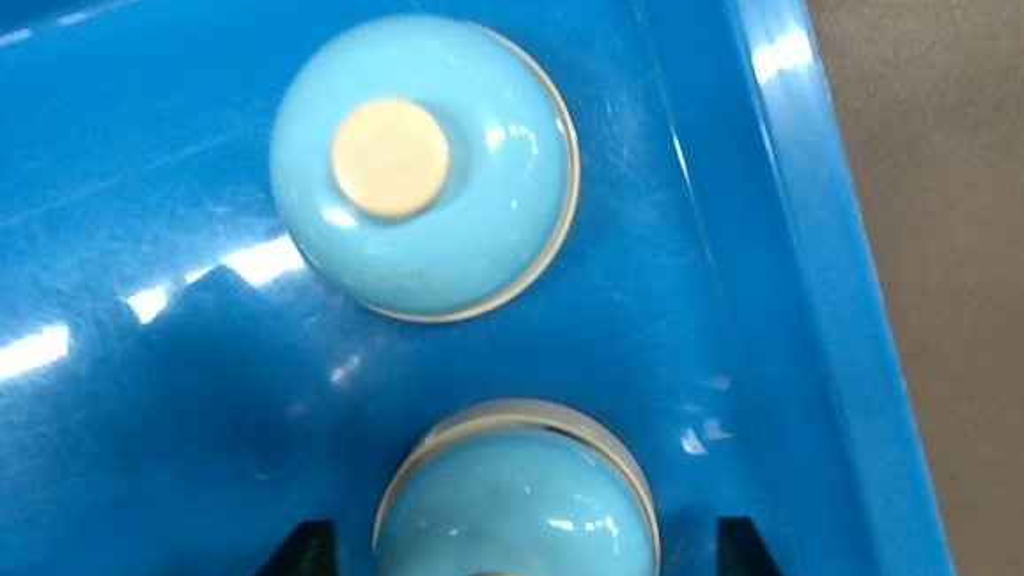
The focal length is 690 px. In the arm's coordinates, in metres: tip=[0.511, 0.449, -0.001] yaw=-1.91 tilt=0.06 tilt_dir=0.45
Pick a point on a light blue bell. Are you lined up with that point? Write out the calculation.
Light blue bell: pixel (512, 521)
Spot straight below the gripper: (526, 534)
Gap right in the picture ≈ 0.002 m
Gap up in the picture ≈ 0.019 m
Picture right, in the arm's axes = (cos(yaw), sin(yaw)) = (cos(-1.91), sin(-1.91)) = (-0.333, -0.943)
Picture up, in the arm's axes = (-sin(yaw), cos(yaw)) = (0.943, -0.333)
Move = gap right × picture right + gap up × picture up = 0.002 × (-0.333, -0.943) + 0.019 × (0.943, -0.333) = (0.017, -0.008) m
Goal = tip + move = (0.511, 0.449) + (0.017, -0.008) = (0.528, 0.441) m
Length of the move = √(0.017² + (-0.008)²) = 0.019 m
Lined up (within 0.02 m)? 0.019 < 0.02, so yes
